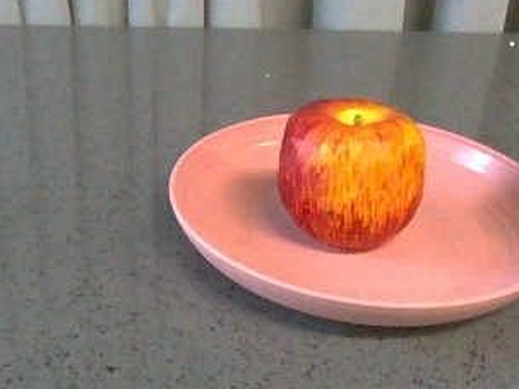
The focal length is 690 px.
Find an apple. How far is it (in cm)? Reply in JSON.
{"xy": [350, 179], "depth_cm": 30.1}
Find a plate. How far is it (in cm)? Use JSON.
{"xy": [487, 233], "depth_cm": 34.8}
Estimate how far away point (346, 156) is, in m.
0.300
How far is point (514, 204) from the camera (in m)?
0.353
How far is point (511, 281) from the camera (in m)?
0.296
